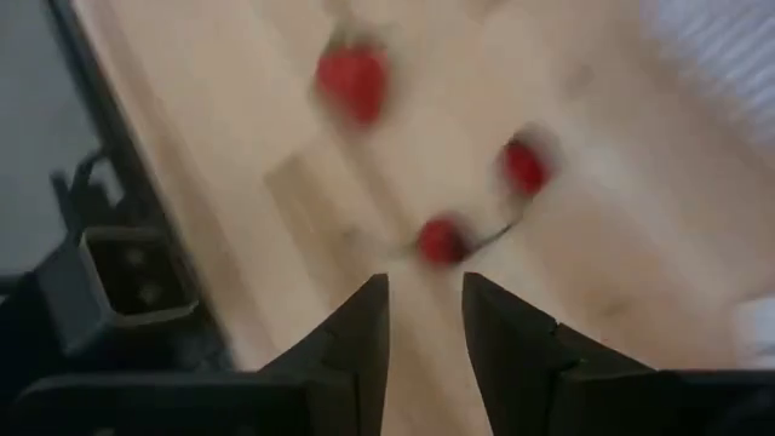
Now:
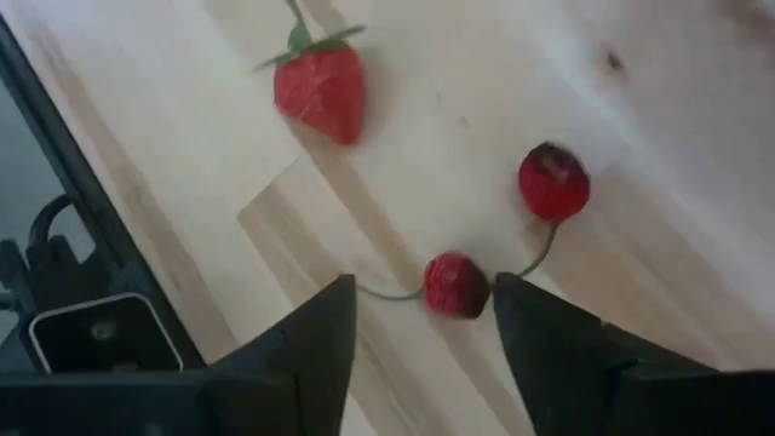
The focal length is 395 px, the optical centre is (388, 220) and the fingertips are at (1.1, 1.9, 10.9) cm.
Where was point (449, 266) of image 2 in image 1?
[438, 230]
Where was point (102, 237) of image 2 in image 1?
[131, 188]
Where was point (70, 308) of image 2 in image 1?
[110, 232]
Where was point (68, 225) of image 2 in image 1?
[103, 173]
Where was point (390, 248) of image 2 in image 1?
[391, 211]
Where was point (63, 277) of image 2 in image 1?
[100, 211]
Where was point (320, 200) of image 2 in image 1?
[337, 169]
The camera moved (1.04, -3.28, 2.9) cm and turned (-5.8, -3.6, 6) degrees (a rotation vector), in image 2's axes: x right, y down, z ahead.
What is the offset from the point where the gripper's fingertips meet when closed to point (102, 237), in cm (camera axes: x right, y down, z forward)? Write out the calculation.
Match in image 1: (131, 188)
Lens distortion: small
With the camera's turn undone = (131, 188) rotated by (5.8, 3.6, -6) degrees = (159, 175)
Parallax in y = 175 - 237 = -62 px
Pixels from centre = 175 - 220 = -45 px
Depth = (focal length * move down - pixels from centre * move ahead) / parallax = (395 * (-3.28) - (-45) * 2.9) / (-62) = (-1295.6 - (-130.5)) / (-62) = -1165.1 / (-62) = 18.8 cm
Right of the camera: about -13.8 cm
Down from the camera: about 0.8 cm
From the fingertips = (right, down, depth) - fingertips = (-13.8, 0.8, 18.8) - (1.1, 1.9, 10.9) = (-14.9, -1.1, 7.9) cm
Would the fingertips close on that exact spot? no
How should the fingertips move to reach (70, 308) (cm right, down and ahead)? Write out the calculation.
Match in image 1: (110, 232)
Lens distortion: small
With the camera's turn undone = (110, 232) rotated by (5.8, 3.6, -6) degrees = (147, 219)
Parallax in y = 219 - 308 = -89 px
Pixels from centre = 219 - 220 = -1 px
Depth = (focal length * move down - pixels from centre * move ahead) / parallax = (395 * (-3.28) - (-1) * 2.9) / (-89) = (-1295.6 - (-2.9)) / (-89) = -1292.7 / (-89) = 14.5 cm
Right of the camera: about -11.8 cm
Down from the camera: about 3.3 cm
From the fingertips = (right, down, depth) - fingertips = (-11.8, 3.3, 14.5) - (1.1, 1.9, 10.9) = (-12.9, 1.4, 3.6) cm
Would the fingertips close on that exact spot? no
